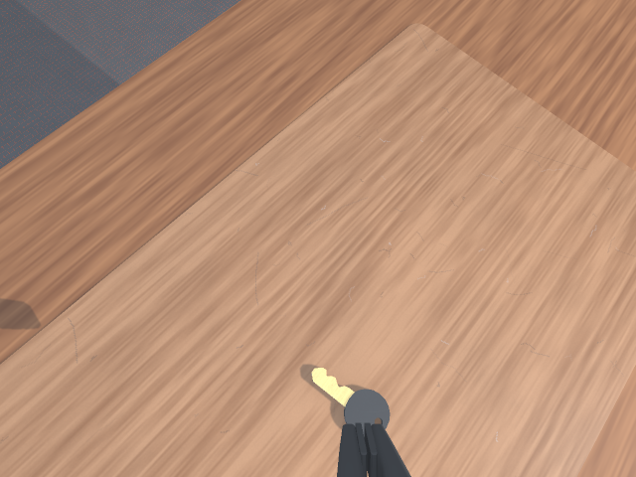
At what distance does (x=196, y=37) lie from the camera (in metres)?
0.27

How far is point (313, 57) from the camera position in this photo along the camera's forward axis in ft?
0.90

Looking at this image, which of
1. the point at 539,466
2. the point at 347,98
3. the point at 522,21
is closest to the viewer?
the point at 539,466

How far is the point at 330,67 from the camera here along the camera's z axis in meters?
0.27

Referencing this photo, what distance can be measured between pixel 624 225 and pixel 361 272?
16.9 cm

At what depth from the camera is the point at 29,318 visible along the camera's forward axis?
7.66 inches

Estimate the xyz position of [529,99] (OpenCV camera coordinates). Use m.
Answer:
(0.146, -0.096, 0.276)

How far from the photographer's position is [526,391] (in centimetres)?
20.3

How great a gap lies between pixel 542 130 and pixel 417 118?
85 mm

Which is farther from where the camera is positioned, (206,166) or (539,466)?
(206,166)

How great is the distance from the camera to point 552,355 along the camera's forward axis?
0.21 m

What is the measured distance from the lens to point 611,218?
0.25 m

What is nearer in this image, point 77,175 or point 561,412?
point 561,412

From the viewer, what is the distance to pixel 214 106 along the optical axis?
0.822 feet

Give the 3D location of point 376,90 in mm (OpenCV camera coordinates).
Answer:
(39, -98, 267)

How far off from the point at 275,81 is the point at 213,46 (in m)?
0.05

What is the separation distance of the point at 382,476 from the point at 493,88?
0.26m
